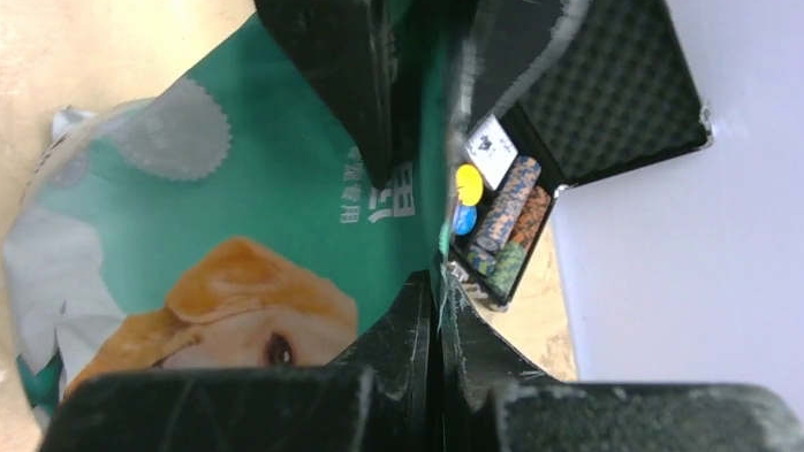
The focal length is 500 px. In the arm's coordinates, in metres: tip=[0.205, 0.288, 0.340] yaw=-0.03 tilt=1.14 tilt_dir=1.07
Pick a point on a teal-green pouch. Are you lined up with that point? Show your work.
Teal-green pouch: at (212, 249)
Where the gripper would land if it went straight down: (135, 298)
Offset right in the picture ≈ -0.040 m (as if seen from straight overhead; perspective puts the point's pixel right of the landing spot)
Offset up in the picture ≈ 0.020 m
Picture right, in the arm's axes = (cos(yaw), sin(yaw)) = (cos(-0.03), sin(-0.03)) = (1.000, -0.030)
Picture up, in the arm's axes = (-sin(yaw), cos(yaw)) = (0.030, 1.000)
Move = offset right * picture right + offset up * picture up = -0.040 * (1.000, -0.030) + 0.020 * (0.030, 1.000) = (-0.039, 0.021) m
New position = tip + move = (0.205, 0.288) + (-0.039, 0.021) = (0.166, 0.309) m
Length of the move = sqrt((-0.039)^2 + 0.021^2) = 0.044 m
Lined up (within 0.02 m)? 0.044 >= 0.02, so no
